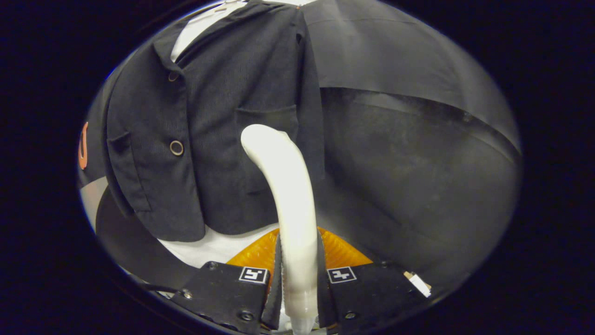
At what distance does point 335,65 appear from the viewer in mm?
322

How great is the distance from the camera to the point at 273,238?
0.117m

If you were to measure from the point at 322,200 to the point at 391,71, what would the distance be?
0.578 metres

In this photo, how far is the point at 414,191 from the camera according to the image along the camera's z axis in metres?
0.313

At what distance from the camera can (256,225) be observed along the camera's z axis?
0.250m

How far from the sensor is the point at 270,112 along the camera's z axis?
0.208m

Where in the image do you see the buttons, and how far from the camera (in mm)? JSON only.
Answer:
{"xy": [176, 148], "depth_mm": 149}

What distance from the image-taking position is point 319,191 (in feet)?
1.961

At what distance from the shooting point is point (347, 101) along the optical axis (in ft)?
1.193

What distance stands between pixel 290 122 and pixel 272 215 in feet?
0.636

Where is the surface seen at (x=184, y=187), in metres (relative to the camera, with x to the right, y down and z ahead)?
(-0.177, 0.030, 0.173)

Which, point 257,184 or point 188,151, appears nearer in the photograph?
point 188,151

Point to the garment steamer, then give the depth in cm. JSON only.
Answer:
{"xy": [288, 195], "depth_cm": 11.5}

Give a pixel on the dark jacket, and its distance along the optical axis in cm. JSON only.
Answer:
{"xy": [209, 139], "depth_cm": 17.6}

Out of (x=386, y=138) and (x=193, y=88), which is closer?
(x=193, y=88)

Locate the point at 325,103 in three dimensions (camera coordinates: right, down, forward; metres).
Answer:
(0.072, -0.233, 0.418)

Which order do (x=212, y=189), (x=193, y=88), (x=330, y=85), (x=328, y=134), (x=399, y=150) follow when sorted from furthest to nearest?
(x=328, y=134), (x=330, y=85), (x=399, y=150), (x=212, y=189), (x=193, y=88)

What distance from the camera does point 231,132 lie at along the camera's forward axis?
188mm

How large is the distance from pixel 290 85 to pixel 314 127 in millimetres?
100

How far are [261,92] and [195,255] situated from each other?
1.310 ft
